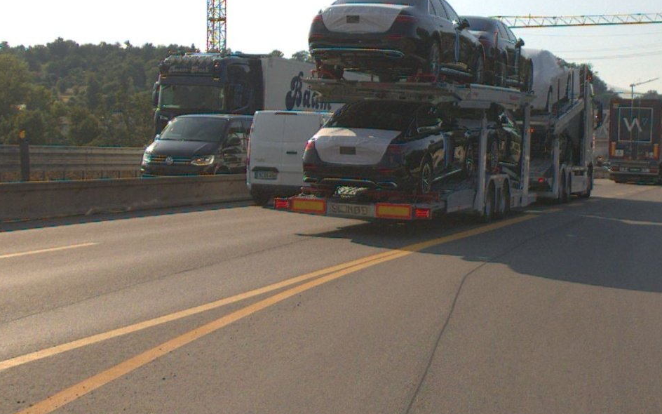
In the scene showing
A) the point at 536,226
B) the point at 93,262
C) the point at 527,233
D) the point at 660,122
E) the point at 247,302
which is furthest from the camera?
the point at 660,122

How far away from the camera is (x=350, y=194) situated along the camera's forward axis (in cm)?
1879

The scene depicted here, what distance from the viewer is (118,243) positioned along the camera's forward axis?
1543cm

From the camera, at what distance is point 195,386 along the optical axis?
6947mm

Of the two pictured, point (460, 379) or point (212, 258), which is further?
point (212, 258)

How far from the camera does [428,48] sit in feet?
56.5

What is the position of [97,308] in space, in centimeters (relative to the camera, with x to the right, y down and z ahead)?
(-197, 81, 985)

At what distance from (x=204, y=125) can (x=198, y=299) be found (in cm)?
1895

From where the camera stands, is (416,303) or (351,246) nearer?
(416,303)

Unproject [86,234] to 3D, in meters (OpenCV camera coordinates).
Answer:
(-3.50, 0.37, 16.64)

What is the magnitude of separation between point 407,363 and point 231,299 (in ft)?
10.3

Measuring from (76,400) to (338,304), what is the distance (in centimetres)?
391

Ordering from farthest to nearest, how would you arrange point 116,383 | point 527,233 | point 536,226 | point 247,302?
point 536,226 → point 527,233 → point 247,302 → point 116,383

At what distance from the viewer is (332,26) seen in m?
17.1

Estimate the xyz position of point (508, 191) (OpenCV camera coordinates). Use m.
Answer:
(3.55, -0.28, 22.51)

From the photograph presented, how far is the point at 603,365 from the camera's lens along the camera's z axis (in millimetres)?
7613

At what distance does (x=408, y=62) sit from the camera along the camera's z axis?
17.5 metres

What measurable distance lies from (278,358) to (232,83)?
2725 cm

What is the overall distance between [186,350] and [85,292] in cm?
301

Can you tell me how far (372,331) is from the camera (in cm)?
885

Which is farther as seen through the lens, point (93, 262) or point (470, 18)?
point (470, 18)

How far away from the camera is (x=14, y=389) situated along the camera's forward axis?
6.70 m

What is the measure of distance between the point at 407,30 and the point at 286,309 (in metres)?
7.67
